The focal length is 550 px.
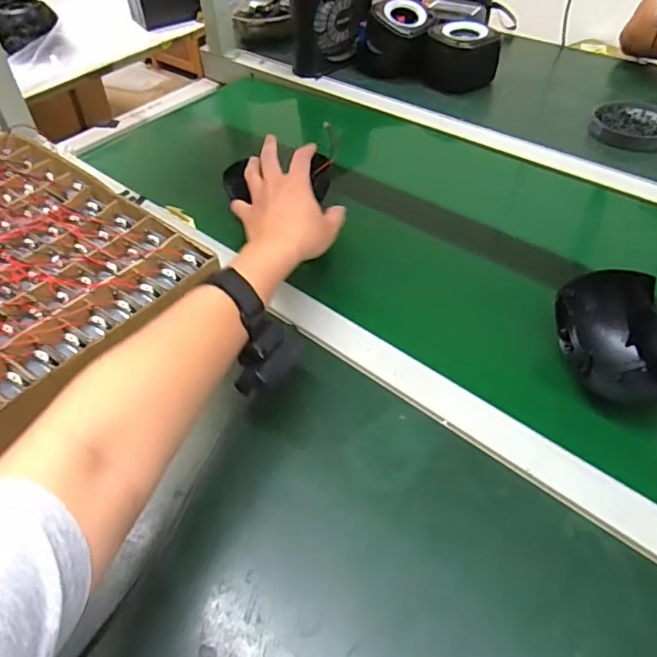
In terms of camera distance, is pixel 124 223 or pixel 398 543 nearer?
pixel 398 543

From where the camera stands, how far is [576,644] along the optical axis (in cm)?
38.5

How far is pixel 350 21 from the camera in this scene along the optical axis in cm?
99.4

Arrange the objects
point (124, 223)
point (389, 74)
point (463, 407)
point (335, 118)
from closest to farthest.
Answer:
point (463, 407), point (124, 223), point (389, 74), point (335, 118)

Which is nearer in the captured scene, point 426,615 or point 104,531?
point 104,531

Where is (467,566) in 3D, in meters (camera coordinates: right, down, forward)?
(0.100, 0.171, 0.413)

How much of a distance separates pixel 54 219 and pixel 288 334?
35.1 cm

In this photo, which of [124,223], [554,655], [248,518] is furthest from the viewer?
[124,223]

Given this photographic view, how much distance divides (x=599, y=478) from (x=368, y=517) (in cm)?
19.2

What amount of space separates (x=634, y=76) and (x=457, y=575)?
3.417ft

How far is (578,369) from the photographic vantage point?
49.4cm

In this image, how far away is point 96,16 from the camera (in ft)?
4.077

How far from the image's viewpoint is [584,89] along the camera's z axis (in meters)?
1.020

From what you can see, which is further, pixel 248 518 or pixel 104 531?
pixel 248 518

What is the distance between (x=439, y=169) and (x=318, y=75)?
0.334 m

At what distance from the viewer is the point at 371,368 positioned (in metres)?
0.530

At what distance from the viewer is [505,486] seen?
0.451 metres

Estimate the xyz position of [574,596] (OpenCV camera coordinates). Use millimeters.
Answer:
(171, 186, 403)

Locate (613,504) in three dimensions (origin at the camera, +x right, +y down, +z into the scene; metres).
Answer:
(0.218, 0.135, 0.441)

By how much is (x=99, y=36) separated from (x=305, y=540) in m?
1.133

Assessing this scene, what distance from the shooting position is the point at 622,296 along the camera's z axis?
52.9 centimetres

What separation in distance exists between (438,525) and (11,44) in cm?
116.1

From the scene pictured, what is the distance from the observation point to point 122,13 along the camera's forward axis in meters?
1.258
